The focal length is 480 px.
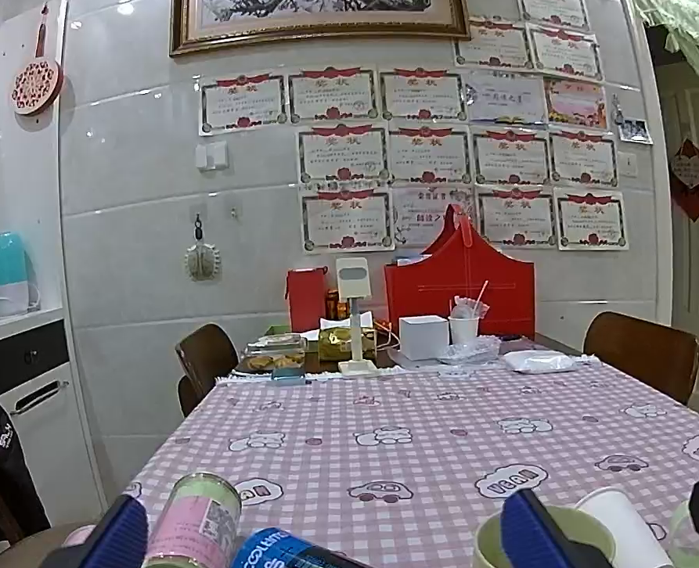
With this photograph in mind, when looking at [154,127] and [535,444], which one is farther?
[154,127]

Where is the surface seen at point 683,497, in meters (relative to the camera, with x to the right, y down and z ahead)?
(0.368, 0.209, 0.391)

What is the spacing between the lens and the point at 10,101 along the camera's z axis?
135.8 cm

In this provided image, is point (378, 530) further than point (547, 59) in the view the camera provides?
No

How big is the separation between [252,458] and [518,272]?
3.180 feet

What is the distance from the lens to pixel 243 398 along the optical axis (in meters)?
0.840

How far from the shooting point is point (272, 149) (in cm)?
146.5

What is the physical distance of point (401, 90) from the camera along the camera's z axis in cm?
146.0

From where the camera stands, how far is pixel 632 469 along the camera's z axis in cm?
47.6

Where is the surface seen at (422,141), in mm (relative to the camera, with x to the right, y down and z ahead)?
(230, -455, 1472)

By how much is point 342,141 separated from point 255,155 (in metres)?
0.272

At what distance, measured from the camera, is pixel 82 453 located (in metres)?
1.423

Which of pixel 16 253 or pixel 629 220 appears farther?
pixel 629 220

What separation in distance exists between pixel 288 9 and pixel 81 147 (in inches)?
32.78

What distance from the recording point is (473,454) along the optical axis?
1.855 ft

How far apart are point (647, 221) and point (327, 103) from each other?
1.176 meters

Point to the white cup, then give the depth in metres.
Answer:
(626, 535), 0.269 metres

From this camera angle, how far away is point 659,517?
1.201 feet
